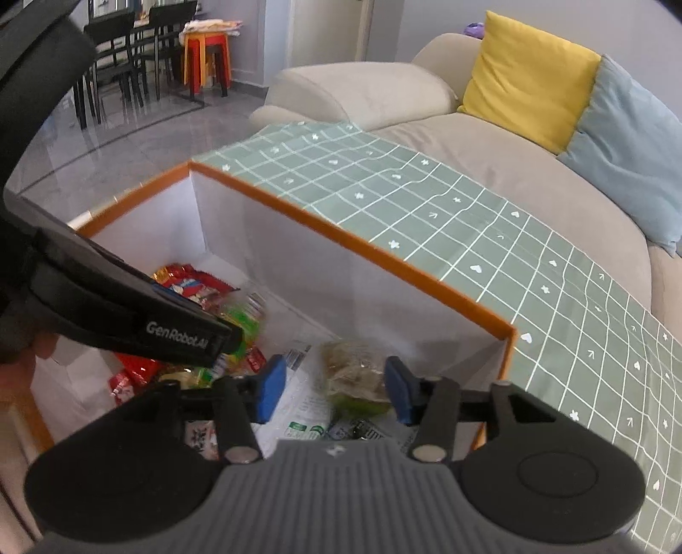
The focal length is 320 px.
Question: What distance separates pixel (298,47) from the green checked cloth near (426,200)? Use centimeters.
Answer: about 210.4 cm

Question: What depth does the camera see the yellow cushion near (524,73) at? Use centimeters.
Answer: about 65.9 cm

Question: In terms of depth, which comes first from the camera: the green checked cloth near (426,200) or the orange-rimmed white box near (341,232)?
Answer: the orange-rimmed white box

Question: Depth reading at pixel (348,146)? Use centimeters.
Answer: about 54.7 cm

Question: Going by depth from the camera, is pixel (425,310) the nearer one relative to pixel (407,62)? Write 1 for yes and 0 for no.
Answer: 1

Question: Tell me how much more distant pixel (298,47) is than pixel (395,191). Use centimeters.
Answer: about 133.4 cm

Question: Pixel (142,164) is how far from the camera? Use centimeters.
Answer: about 127.2 cm

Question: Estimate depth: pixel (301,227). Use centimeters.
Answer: about 21.8 cm

